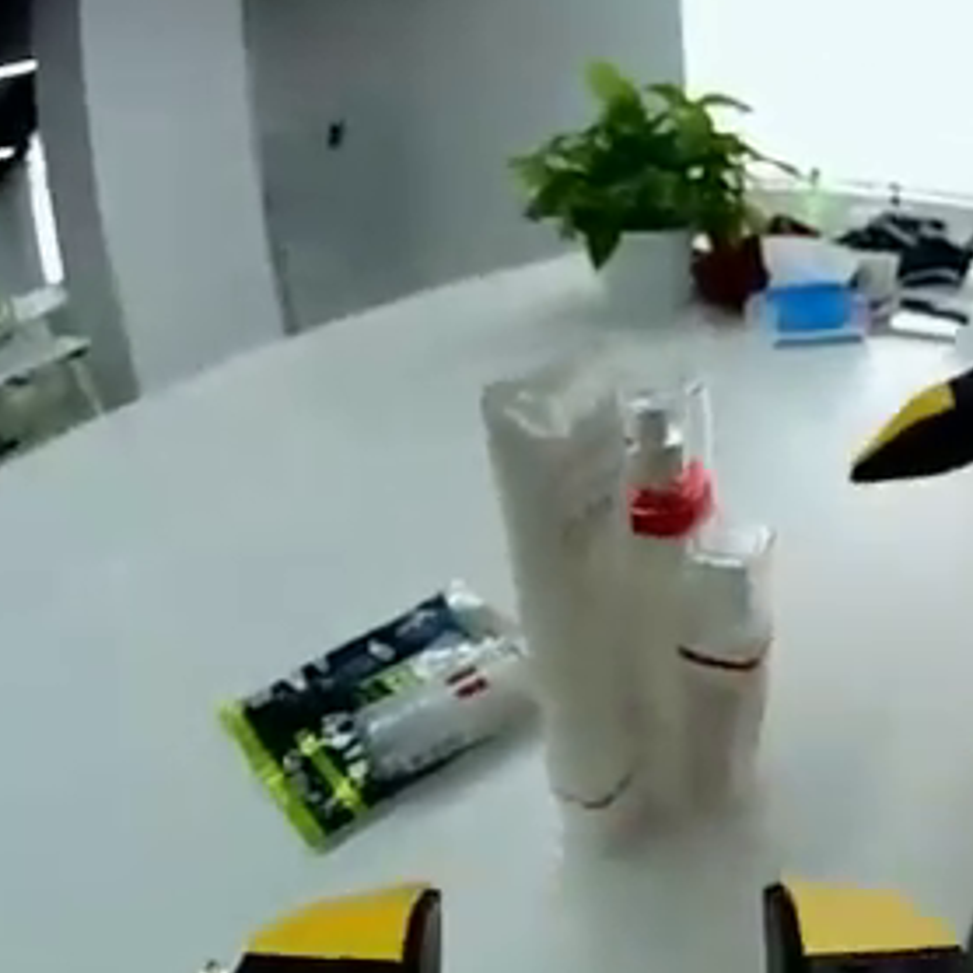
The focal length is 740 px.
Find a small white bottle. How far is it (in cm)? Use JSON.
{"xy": [729, 568], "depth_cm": 22.7}
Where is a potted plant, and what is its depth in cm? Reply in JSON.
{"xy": [652, 176], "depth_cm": 87.5}
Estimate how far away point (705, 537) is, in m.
0.238
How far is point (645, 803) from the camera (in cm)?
28.4
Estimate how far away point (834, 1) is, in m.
1.657
